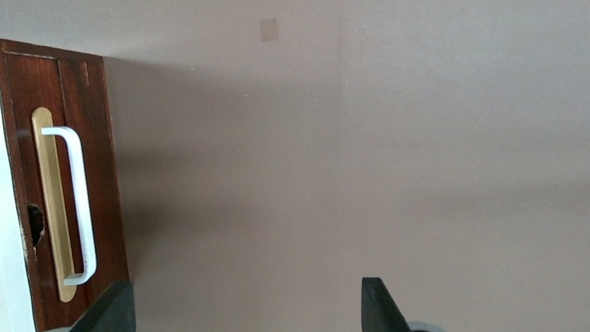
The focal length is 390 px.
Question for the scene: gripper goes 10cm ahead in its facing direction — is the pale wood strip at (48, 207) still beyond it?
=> Yes.
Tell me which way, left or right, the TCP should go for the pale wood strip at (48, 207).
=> My answer: left.
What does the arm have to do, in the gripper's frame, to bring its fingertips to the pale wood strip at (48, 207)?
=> You'd move 21.6cm left, 5.1cm down and 22.2cm forward.
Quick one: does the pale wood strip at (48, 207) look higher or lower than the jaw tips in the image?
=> In the image, the pale wood strip at (48, 207) appears higher than the jaw tips.
